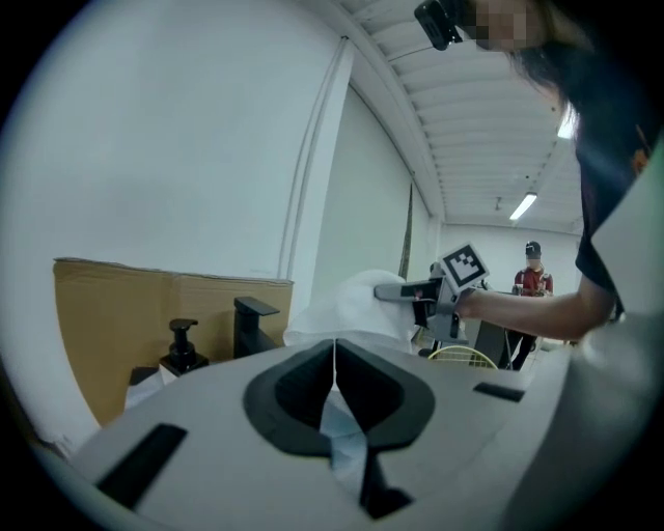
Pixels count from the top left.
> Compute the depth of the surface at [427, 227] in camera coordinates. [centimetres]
Approximately 308.8 centimetres.
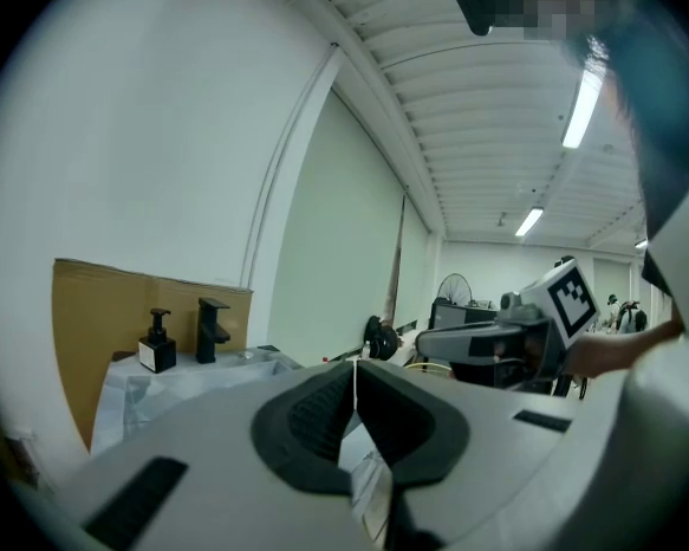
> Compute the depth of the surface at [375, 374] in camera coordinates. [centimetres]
Approximately 8.7 centimetres.
